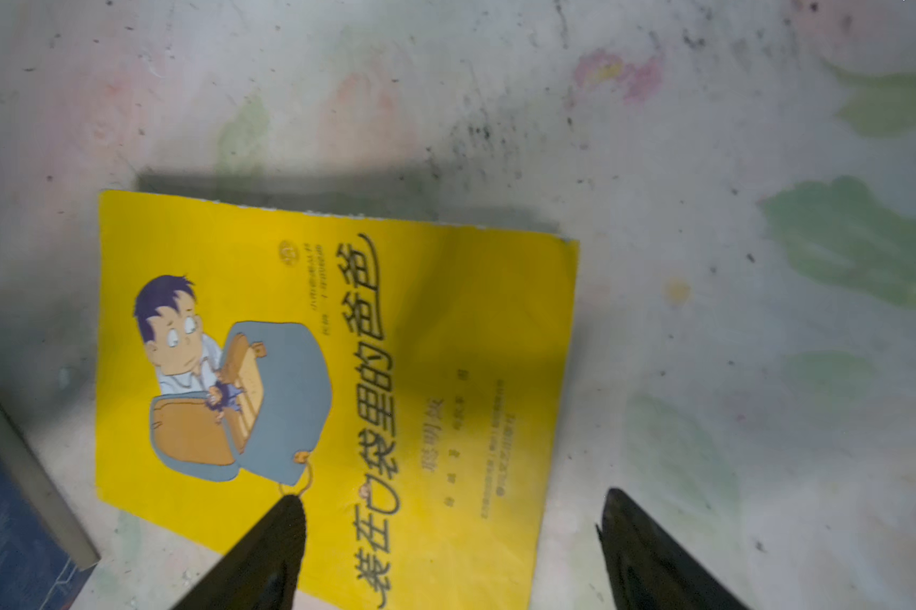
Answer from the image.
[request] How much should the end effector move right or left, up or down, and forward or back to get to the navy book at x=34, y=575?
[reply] Left by 23.7 cm, then down by 13.8 cm, then forward by 6.1 cm
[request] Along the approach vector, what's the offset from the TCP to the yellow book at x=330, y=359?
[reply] 4.9 cm
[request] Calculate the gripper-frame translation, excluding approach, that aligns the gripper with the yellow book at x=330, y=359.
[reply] Left by 4.1 cm, then up by 0.9 cm
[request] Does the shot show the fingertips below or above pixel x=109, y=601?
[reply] Above
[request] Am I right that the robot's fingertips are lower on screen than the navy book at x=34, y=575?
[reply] No
